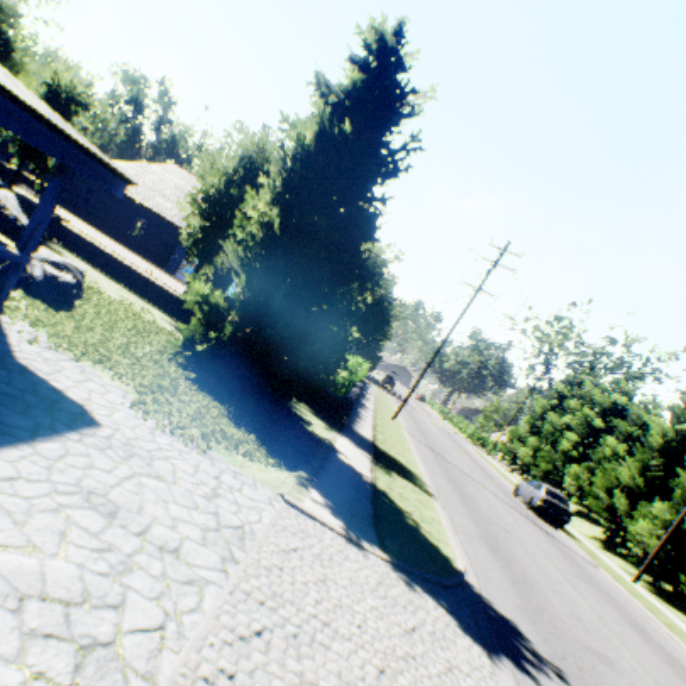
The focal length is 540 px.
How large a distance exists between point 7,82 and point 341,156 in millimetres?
8389

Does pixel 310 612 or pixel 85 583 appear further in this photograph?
pixel 310 612

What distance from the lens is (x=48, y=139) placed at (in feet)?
21.2

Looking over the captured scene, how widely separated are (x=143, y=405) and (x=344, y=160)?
27.2 ft

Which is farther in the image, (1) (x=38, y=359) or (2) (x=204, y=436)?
(2) (x=204, y=436)

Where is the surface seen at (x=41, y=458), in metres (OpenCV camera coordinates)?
(-3.00, 1.14, 4.94)

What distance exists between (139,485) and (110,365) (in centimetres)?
393

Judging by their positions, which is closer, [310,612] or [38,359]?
[310,612]

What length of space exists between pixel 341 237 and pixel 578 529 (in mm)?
30051

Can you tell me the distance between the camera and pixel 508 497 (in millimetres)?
31201

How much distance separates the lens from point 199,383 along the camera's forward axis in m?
12.0

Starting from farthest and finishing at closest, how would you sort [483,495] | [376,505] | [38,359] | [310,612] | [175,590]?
1. [483,495]
2. [376,505]
3. [38,359]
4. [310,612]
5. [175,590]

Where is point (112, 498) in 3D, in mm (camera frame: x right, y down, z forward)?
(-2319, 1564, 5083)

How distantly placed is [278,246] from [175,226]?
29.4m

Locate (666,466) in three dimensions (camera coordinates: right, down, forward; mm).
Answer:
(17816, 7071, 33285)

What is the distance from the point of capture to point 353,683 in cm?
466

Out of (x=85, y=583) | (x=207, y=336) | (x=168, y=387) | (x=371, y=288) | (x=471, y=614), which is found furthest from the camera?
(x=371, y=288)

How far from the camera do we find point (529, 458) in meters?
46.2

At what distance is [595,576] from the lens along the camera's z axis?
2136 centimetres

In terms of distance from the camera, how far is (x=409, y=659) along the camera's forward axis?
571 cm

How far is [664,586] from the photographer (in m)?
30.1

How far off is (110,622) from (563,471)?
45428 mm

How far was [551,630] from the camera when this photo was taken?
1044cm
